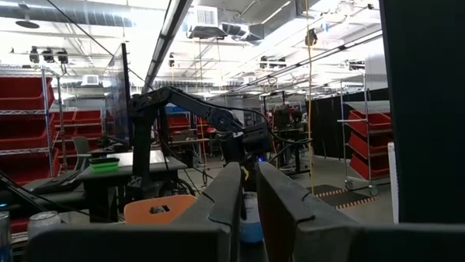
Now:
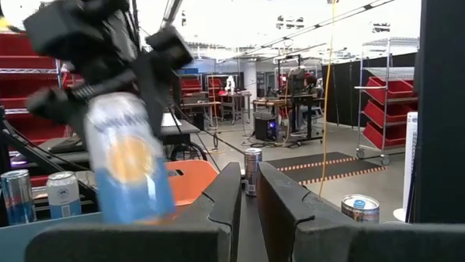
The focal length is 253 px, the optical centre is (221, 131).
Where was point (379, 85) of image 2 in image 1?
[360, 117]
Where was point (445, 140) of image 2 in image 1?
[422, 168]
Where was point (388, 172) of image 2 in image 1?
[378, 203]
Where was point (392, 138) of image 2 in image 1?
[378, 169]
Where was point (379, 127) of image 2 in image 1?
[364, 158]
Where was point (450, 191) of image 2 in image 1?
[434, 218]
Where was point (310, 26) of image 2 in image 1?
[292, 64]
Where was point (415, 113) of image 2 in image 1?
[395, 144]
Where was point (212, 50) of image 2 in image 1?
[199, 88]
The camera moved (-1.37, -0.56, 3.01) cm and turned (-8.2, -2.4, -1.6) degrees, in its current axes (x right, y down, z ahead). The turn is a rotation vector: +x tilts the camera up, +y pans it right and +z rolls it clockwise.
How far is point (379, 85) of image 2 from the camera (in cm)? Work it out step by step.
In image 1: (360, 117)
Lens distortion: small
Without the rotation = (360, 117) rotated by (8.2, 2.4, 1.6) degrees = (378, 84)
Parallax in x = 378 - 379 = -1 px, too small to triangulate
Depth by eye: about 392.3 cm
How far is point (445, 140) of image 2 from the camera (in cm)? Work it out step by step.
In image 1: (422, 168)
Lens distortion: small
Without the rotation = (422, 168) rotated by (8.2, 2.4, 1.6) degrees = (437, 138)
Parallax in x = 437 - 445 = -8 px, too small to triangulate
Depth by eye: about 106.9 cm
